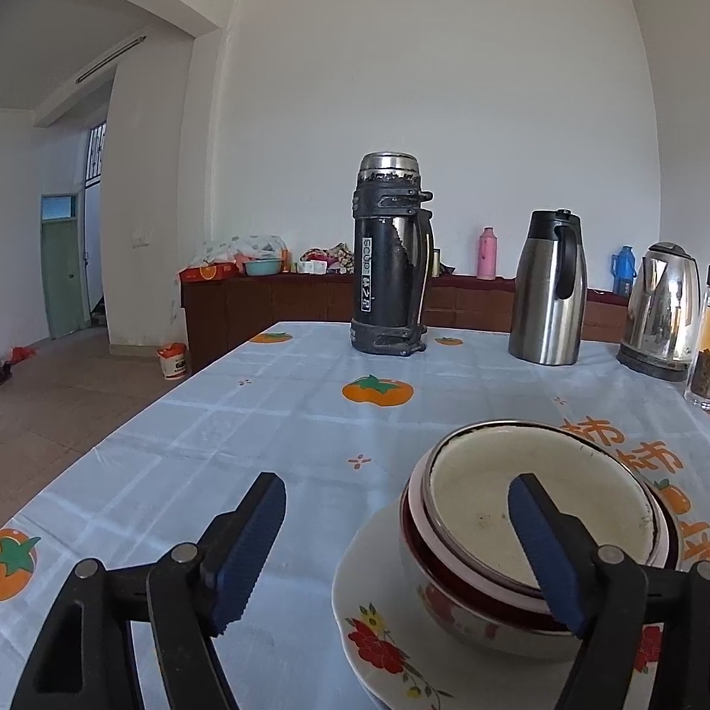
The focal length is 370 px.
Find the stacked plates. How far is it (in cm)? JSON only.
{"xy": [385, 634], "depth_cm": 12.9}
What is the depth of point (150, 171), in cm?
244.1
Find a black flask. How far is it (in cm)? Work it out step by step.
Position in the image: (391, 255)
Edges: (353, 253), (434, 255)
Apparent size = sqrt((434 - 353)^2 + (255 - 253)^2) = 81 px
Actual size: about 12.9 cm
Distance from the camera = focal length * actual size / apparent size = 370 * 12.9 / 81 = 58.9 cm
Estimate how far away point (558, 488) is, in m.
0.171
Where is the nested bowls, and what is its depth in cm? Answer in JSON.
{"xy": [477, 507], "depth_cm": 18.1}
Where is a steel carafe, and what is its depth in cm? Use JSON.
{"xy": [548, 291], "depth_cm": 54.6}
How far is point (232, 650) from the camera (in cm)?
13.7
